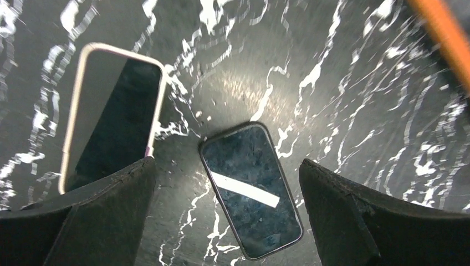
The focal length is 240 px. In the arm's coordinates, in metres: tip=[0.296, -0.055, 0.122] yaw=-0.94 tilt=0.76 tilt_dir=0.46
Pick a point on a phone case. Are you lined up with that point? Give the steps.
Phone case: at (250, 124)
Going straight down, the gripper lands at: (212, 140)
Offset right in the image ≈ 0.040 m
Offset up in the image ≈ 0.016 m
Image right, in the arm's axes = (cos(yaw), sin(yaw)) = (cos(-0.94), sin(-0.94)) = (0.590, -0.808)
Image up, in the arm's axes = (-sin(yaw), cos(yaw)) = (0.808, 0.590)
Move = offset right × image right + offset up × image up = 0.040 × (0.590, -0.808) + 0.016 × (0.808, 0.590) = (0.037, -0.023) m
Target = tip + move = (0.296, -0.055) + (0.037, -0.023) = (0.333, -0.078) m
Distance to move = √(0.037² + (-0.023)²) = 0.044 m
Lined up (within 0.02 m)? 0.044 ≥ 0.02, so no
